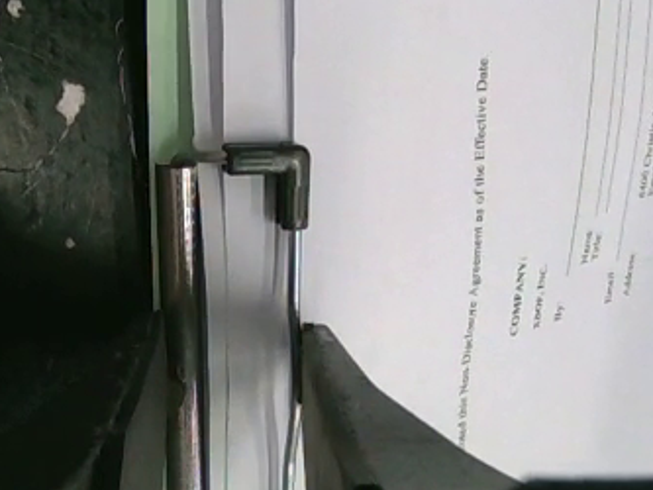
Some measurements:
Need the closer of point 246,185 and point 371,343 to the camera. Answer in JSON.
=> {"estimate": "point 246,185"}
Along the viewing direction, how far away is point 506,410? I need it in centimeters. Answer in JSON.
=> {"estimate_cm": 21.8}
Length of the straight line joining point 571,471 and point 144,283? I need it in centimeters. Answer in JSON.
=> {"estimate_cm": 15.8}
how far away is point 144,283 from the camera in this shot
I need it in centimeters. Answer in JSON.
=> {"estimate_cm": 14.9}
